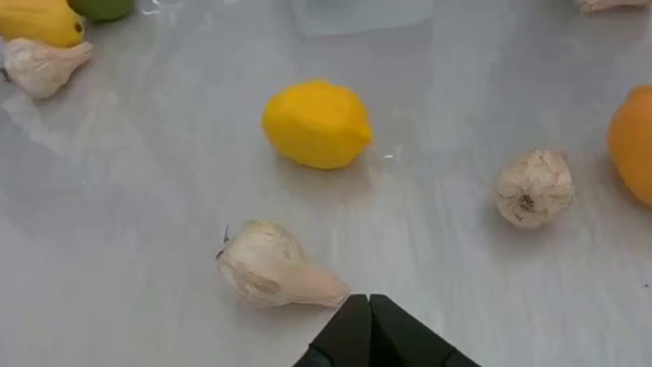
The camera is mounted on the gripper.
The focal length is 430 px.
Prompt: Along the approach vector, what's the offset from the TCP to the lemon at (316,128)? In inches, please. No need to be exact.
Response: 6 in ahead.

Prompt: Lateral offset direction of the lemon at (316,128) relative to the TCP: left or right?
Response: Should be left.

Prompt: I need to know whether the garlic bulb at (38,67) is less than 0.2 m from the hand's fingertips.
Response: No.

